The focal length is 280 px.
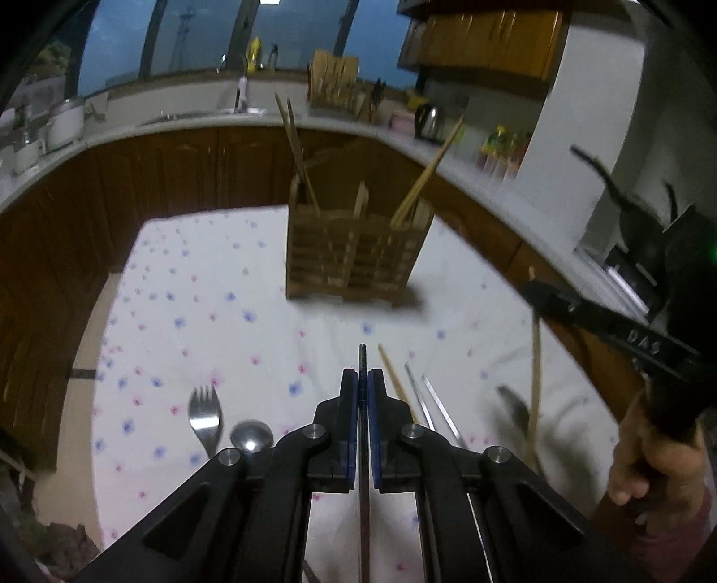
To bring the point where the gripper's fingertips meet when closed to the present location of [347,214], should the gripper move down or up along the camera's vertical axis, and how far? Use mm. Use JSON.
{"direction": "up", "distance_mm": 122}

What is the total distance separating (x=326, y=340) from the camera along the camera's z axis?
282mm

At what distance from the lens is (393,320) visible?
326 millimetres

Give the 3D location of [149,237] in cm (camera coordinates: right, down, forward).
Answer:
(-34.4, -11.3, 34.1)

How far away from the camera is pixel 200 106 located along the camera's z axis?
1077mm

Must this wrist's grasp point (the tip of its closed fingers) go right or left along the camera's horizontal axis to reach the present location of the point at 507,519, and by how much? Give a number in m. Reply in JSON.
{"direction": "right", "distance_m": 0.032}

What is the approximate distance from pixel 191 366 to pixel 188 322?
2.28 inches

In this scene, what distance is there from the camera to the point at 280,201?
120.3cm

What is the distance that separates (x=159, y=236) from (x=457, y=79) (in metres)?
1.700

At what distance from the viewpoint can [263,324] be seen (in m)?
0.278

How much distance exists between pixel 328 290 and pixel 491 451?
266mm

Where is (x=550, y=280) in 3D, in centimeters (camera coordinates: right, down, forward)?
(37.1, -5.2, 44.7)

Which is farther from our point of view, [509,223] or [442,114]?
[442,114]

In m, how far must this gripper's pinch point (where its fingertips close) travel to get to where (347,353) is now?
0.148

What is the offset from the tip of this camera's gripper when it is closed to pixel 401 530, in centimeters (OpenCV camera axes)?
(3.1, 13.5, 2.7)

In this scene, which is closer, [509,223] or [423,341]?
[423,341]

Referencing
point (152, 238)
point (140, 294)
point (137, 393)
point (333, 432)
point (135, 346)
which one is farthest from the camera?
point (152, 238)

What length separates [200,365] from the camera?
223 millimetres

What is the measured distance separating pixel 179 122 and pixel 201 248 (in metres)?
0.958

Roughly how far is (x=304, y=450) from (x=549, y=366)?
39.3 centimetres

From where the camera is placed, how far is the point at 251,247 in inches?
14.62

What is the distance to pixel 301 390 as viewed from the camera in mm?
234

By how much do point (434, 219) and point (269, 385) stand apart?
52.6 centimetres

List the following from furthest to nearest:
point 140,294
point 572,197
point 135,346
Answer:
point 572,197
point 140,294
point 135,346

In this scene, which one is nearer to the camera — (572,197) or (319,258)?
(319,258)

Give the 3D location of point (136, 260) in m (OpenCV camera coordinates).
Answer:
(-0.324, -0.067, 0.298)

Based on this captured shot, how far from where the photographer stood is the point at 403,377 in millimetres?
269
